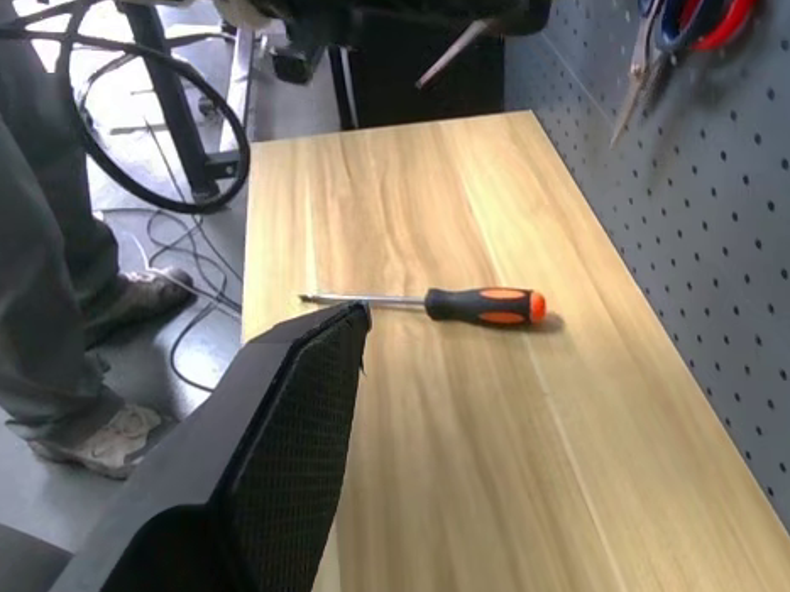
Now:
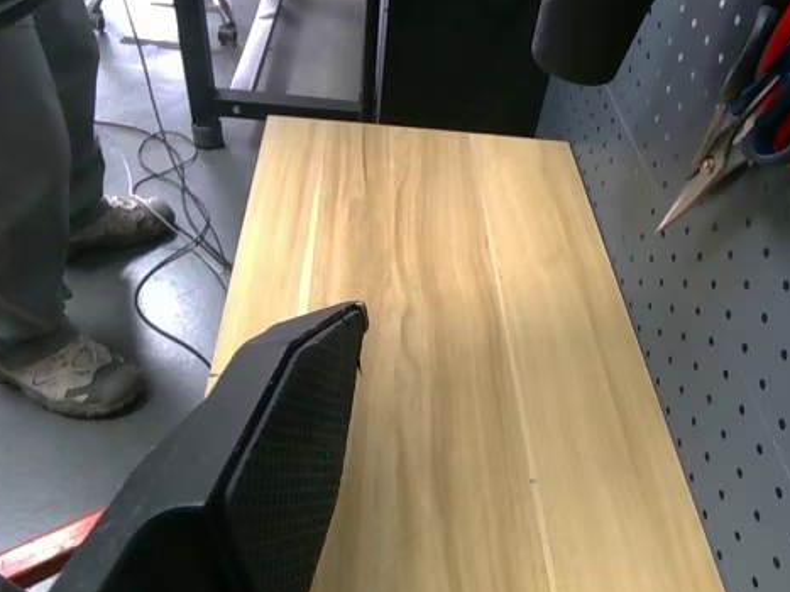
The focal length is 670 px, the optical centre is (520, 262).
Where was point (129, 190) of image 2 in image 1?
[145, 265]
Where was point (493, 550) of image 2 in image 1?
[519, 456]
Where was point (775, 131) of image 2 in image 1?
[678, 18]
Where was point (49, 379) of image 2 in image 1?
[107, 449]
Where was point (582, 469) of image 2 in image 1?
[590, 377]
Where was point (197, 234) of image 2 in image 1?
[216, 292]
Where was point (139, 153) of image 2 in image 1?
[148, 230]
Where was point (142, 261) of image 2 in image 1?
[171, 327]
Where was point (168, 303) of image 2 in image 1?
[203, 360]
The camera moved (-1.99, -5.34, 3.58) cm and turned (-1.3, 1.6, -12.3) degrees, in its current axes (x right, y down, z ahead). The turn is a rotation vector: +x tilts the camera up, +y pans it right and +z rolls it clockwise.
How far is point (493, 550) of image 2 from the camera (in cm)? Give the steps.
Match in image 1: (519, 456)
Lens distortion: small
With the camera's turn undone = (519, 456) rotated by (1.3, -1.6, 12.3) degrees = (461, 433)
Parallax in y = 433 - 550 = -117 px
Pixels from centre = 433 - 262 = 171 px
Depth = (focal length * move down - pixels from centre * move ahead) / parallax = (670 * (-5.34) - 171 * 3.58) / (-117) = (-3577.8 - 612.18) / (-117) = -4189.98 / (-117) = 35.8 cm
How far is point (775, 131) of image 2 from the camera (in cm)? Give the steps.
Match in image 1: (678, 18)
Lens distortion: small
With the camera's turn undone = (678, 18) rotated by (1.3, -1.6, 12.3) degrees = (710, 40)
Parallax in y = 40 - 131 = -91 px
Pixels from centre = 40 - 262 = -222 px
Depth = (focal length * move down - pixels from centre * move ahead) / parallax = (670 * (-5.34) - (-222) * 3.58) / (-91) = (-3577.8 - (-794.76)) / (-91) = -2783.04 / (-91) = 30.6 cm
